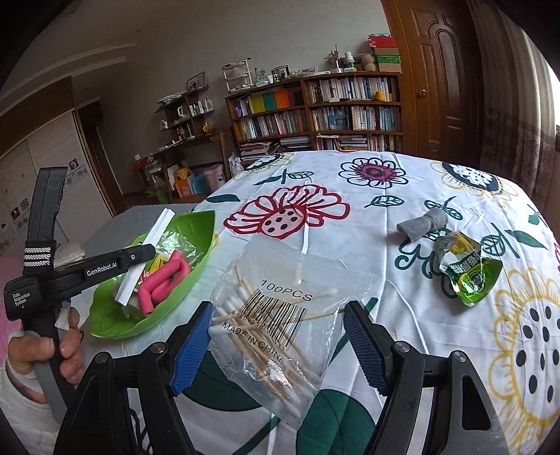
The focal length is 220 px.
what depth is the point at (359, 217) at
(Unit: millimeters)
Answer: 297
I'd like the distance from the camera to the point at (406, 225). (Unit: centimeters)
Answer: 23.5
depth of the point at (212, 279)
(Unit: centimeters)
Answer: 26.3
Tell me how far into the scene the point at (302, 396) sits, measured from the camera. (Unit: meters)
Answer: 0.087
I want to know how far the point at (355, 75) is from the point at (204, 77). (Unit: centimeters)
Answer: 165.6
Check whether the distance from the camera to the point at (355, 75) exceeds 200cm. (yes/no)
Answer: no
